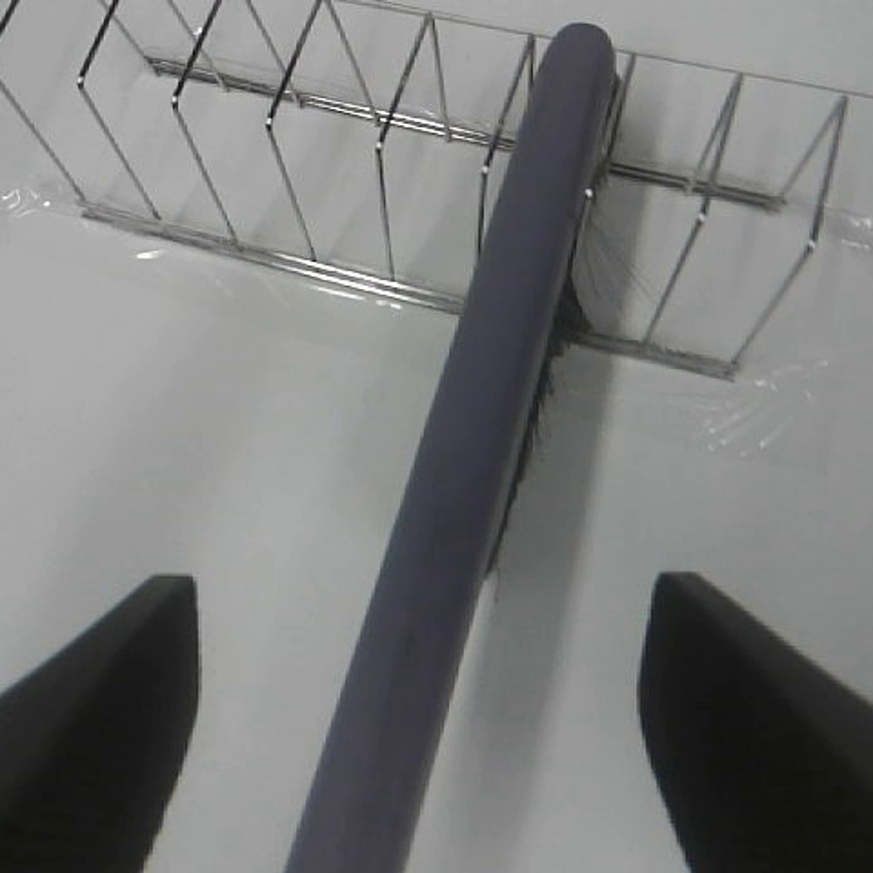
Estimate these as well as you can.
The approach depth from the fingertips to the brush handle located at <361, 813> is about 7.3 centimeters.
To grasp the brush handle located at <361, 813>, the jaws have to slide left.
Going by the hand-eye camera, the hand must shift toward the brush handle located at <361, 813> down.
